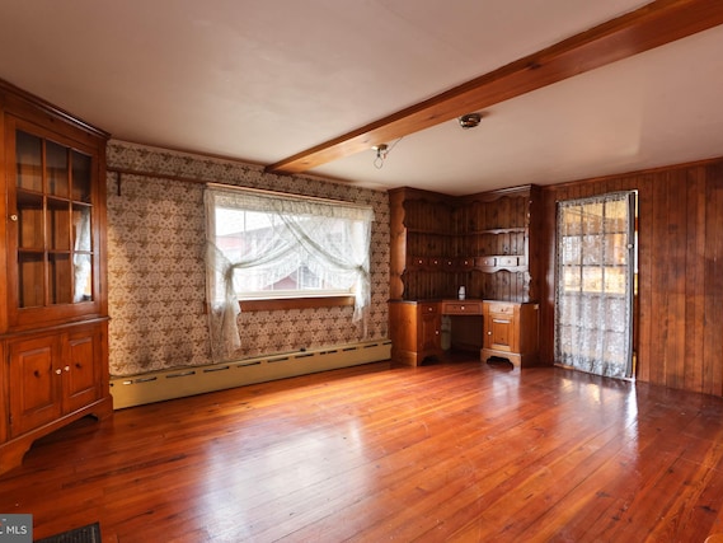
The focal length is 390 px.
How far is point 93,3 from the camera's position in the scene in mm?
1571

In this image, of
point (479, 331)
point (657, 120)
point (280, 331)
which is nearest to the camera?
point (657, 120)

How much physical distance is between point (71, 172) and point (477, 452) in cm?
345

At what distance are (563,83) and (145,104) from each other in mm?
2611

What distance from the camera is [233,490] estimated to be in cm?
215

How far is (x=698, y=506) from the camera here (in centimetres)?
206

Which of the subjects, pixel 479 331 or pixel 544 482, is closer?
pixel 544 482

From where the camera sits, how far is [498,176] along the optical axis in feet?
15.1

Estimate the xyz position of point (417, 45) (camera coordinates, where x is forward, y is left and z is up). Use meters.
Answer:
(1.89, -0.26, 1.08)

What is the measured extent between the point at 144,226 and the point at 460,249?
429 centimetres

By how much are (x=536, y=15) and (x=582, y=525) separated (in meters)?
2.30

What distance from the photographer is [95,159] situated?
3.04 m

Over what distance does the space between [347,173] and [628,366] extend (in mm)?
3759

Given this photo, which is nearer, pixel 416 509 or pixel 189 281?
pixel 416 509

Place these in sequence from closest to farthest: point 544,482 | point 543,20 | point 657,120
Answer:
point 543,20 < point 544,482 < point 657,120

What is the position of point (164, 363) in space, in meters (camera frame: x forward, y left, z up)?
(3.59, 1.83, -0.85)

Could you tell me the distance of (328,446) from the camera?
2672 millimetres

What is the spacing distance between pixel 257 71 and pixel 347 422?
99.1 inches

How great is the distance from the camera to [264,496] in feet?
6.87

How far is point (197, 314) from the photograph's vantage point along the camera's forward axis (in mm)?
3784

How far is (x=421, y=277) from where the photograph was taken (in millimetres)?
5675

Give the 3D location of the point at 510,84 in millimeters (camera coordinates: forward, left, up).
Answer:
(2155, -802, 1011)

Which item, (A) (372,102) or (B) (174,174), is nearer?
(A) (372,102)
